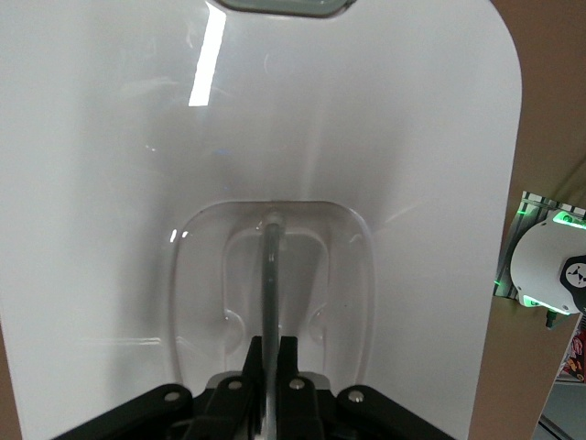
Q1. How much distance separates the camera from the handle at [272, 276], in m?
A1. That's 0.163 meters.

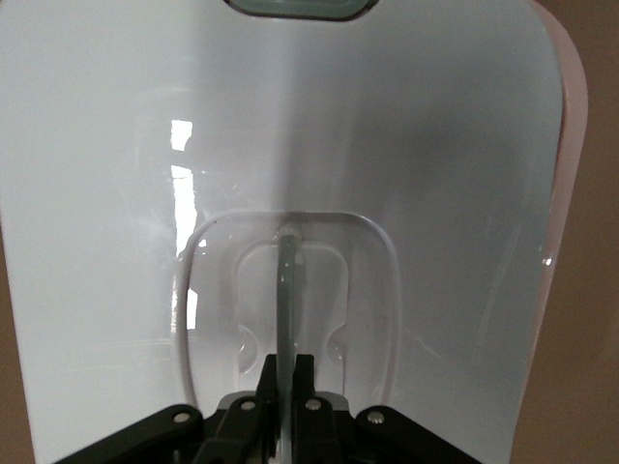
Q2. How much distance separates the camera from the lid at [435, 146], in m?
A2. That's 0.163 meters.

